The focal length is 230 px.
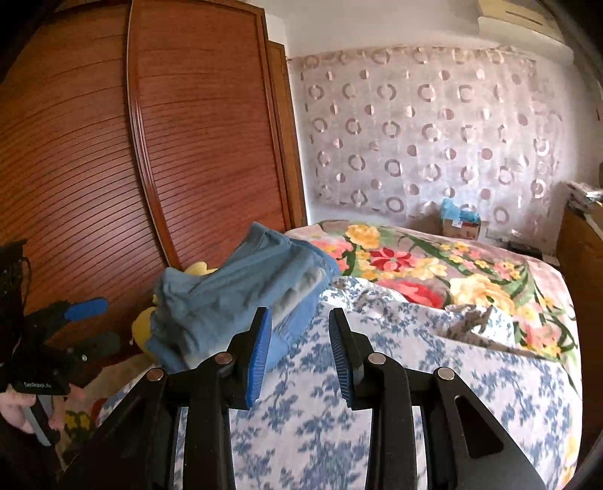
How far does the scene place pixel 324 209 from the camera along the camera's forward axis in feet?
7.41

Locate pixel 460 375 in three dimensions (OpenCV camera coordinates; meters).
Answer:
(0.205, 0.151, 0.218)

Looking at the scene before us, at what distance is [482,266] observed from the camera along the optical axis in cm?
81.0

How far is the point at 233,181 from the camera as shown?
979 mm

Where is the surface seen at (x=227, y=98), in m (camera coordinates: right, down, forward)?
(-0.319, -0.706, 0.822)

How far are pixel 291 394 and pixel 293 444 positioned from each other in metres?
0.07

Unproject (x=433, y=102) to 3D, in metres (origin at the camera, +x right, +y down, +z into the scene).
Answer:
(0.973, -1.130, 1.213)

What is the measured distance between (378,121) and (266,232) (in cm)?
171.1

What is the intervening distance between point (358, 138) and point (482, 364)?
1.88 meters

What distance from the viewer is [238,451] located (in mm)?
179

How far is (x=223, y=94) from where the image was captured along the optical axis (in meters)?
0.80

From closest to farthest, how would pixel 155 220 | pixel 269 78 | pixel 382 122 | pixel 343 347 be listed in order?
pixel 343 347 < pixel 155 220 < pixel 269 78 < pixel 382 122

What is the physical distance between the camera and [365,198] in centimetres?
194.2

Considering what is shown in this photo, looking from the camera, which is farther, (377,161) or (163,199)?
(377,161)

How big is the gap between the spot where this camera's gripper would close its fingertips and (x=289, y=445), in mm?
170

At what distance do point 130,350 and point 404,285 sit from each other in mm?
1122

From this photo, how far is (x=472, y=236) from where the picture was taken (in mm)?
1300

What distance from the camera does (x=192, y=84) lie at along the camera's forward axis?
671 millimetres

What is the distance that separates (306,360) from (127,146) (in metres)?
0.86

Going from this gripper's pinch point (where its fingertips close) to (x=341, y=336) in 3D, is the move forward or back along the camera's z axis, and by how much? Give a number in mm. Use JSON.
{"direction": "back", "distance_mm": 36}

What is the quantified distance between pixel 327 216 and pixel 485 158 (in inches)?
61.66

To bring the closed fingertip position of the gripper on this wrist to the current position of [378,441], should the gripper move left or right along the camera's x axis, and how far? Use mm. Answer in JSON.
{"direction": "right", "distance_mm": 19}

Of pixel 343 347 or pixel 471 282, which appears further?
pixel 471 282

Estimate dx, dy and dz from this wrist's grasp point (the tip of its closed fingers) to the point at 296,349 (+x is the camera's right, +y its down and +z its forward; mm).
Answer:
(-7, 92, 182)

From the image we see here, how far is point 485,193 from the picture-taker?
4.218 feet

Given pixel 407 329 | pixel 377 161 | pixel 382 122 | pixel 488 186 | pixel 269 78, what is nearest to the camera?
pixel 407 329

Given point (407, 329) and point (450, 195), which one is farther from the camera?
point (450, 195)
